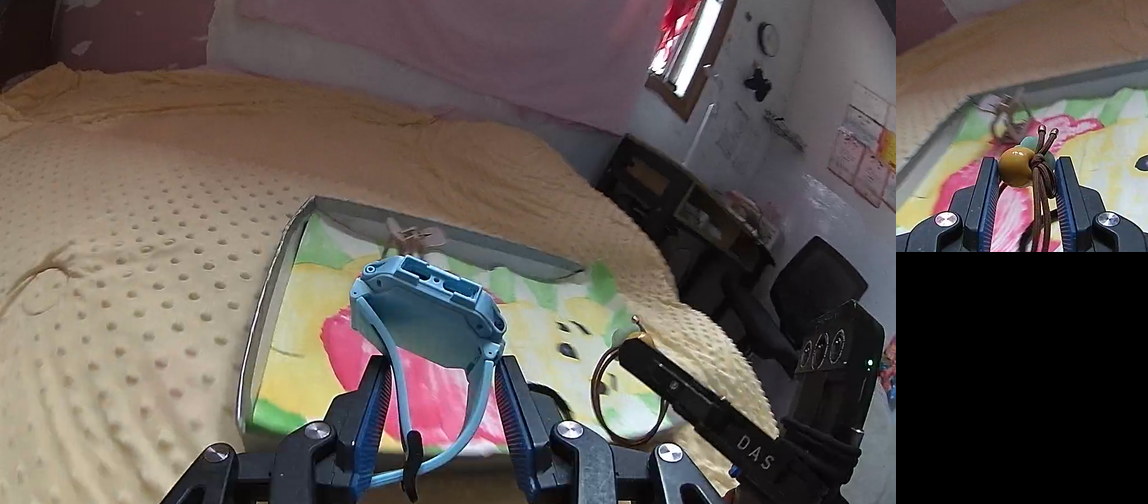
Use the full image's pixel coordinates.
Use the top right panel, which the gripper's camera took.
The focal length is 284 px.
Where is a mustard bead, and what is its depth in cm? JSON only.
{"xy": [1016, 164], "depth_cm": 12.1}
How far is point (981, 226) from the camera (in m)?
0.078
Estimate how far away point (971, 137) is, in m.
0.359
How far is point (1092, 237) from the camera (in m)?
0.073
